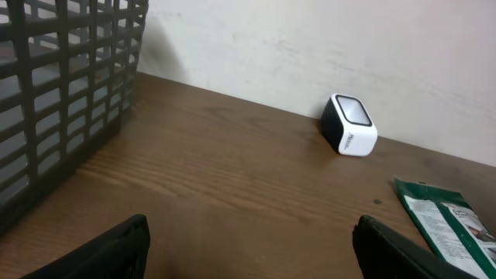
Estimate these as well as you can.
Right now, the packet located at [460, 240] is 16.6 in from the gripper tips.
